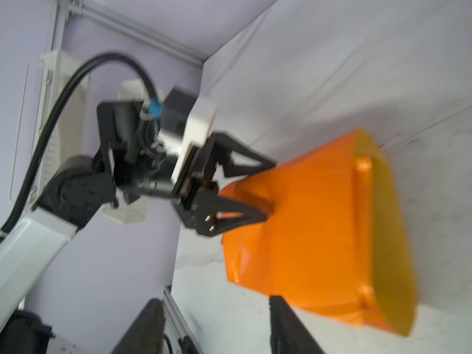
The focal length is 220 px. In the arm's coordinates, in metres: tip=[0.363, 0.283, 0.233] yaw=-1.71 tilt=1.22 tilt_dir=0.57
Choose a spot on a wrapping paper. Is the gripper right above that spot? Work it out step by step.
Wrapping paper: pixel (312, 237)
Spot straight below the gripper: (383, 293)
Gap right in the picture ≈ -0.044 m
Gap up in the picture ≈ 0.040 m
Picture right, in the arm's axes = (cos(yaw), sin(yaw)) = (cos(-1.71), sin(-1.71)) = (-0.139, -0.990)
Picture up, in the arm's axes = (-sin(yaw), cos(yaw)) = (0.990, -0.139)
Move = gap right × picture right + gap up × picture up = -0.044 × (-0.139, -0.990) + 0.040 × (0.990, -0.139) = (0.046, 0.038) m
Goal = tip + move = (0.363, 0.283) + (0.046, 0.038) = (0.409, 0.321) m
Distance to move = √(0.046² + 0.038²) = 0.060 m
Lined up (within 0.02 m)? 0.060 ≥ 0.02, so no
